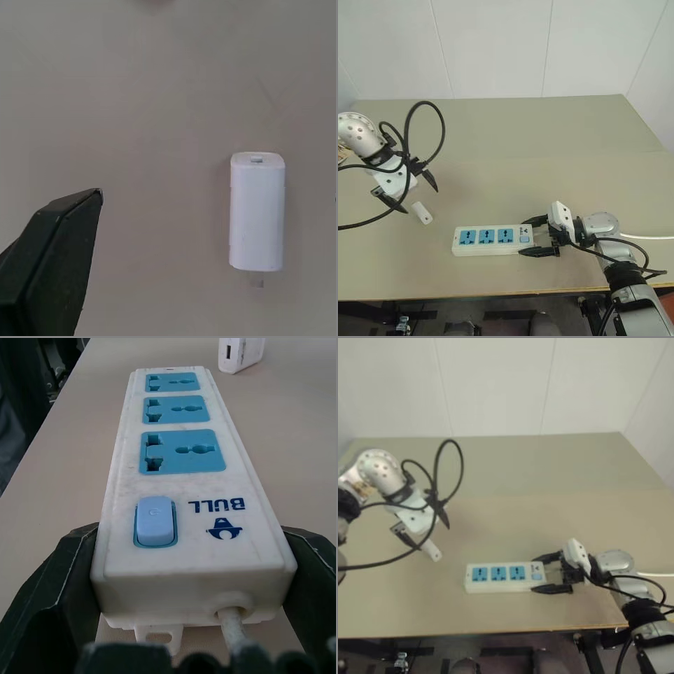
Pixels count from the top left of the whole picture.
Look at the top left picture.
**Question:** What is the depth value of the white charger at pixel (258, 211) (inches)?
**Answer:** 6 inches

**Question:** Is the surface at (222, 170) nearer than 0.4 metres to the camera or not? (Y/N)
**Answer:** Y

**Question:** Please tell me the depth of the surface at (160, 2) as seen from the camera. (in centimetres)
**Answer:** 16 centimetres

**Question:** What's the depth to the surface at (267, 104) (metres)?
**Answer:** 0.16 metres

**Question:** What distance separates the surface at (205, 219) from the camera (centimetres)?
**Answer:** 18 centimetres

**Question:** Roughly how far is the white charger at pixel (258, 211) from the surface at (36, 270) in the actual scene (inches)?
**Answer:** 4 inches

